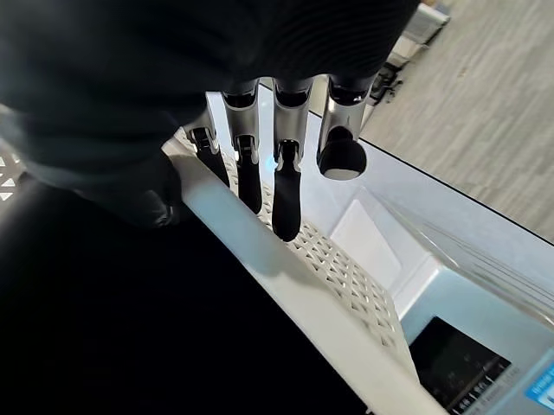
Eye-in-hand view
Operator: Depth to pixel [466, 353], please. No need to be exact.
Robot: 0.32 m from the camera.
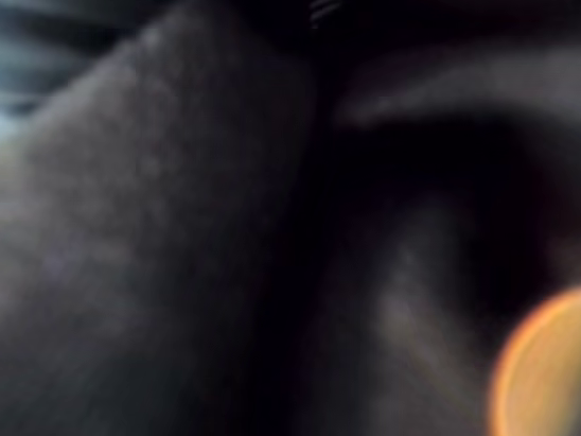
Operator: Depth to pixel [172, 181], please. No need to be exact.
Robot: 0.06 m from the camera.
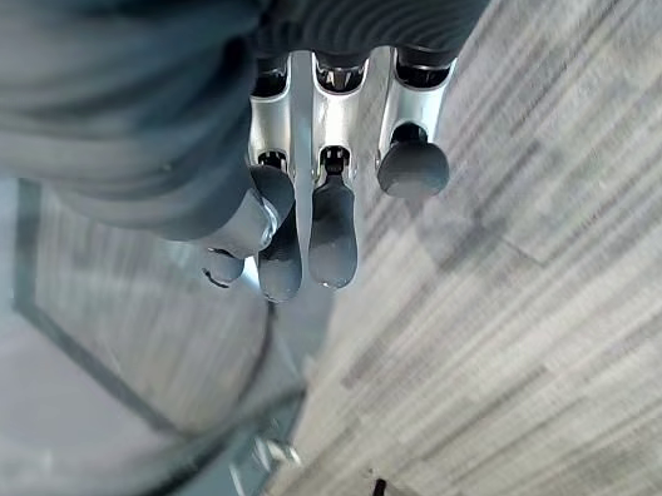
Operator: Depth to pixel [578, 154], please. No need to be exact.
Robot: 0.51 m from the camera.
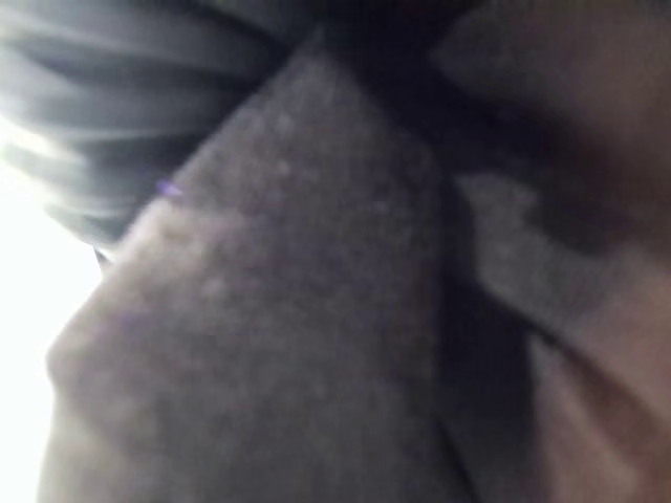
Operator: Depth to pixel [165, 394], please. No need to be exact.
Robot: 0.05 m from the camera.
